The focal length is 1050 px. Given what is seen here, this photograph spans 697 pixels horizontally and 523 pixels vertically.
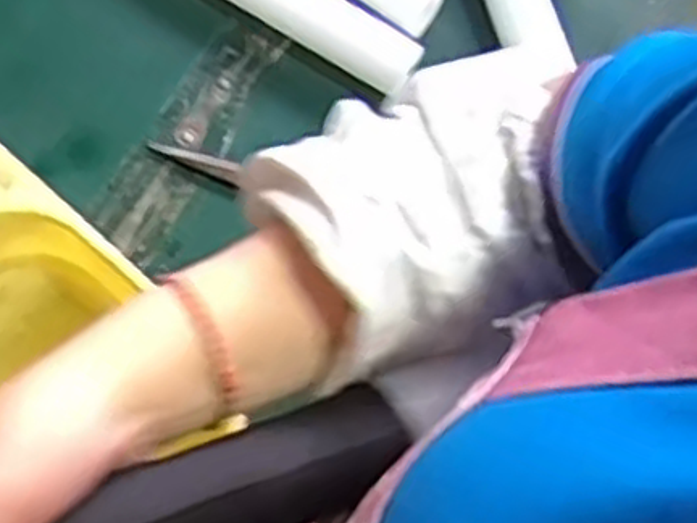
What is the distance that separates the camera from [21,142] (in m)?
0.79

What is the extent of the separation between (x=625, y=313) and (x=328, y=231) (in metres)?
0.12

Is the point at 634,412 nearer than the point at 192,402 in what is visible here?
Yes

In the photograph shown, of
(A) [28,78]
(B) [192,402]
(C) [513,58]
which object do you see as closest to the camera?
(B) [192,402]

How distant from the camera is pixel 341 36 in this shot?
0.80 meters

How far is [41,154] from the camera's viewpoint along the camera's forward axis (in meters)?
0.79

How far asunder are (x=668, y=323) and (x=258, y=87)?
1.911 feet

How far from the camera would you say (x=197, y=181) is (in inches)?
30.77

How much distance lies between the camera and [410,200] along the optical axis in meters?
0.37

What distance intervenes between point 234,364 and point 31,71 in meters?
0.51

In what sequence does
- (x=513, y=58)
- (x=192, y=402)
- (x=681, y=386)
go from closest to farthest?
(x=681, y=386) → (x=192, y=402) → (x=513, y=58)

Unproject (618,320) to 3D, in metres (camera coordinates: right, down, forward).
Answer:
(0.073, 0.016, 0.284)

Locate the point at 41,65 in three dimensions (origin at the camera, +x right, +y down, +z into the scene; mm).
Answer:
(-236, -150, 803)

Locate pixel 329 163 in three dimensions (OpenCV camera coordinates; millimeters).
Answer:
(-7, -36, 389)

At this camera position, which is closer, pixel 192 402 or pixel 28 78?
pixel 192 402

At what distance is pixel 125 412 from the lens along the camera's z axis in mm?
351

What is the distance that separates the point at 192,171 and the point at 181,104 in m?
0.06

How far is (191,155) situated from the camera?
78.2cm

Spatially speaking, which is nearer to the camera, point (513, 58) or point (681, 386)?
point (681, 386)

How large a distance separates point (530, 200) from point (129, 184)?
0.45 meters

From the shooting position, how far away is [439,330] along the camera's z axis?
15.39 inches

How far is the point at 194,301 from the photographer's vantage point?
364 mm

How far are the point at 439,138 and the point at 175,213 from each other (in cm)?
41.0
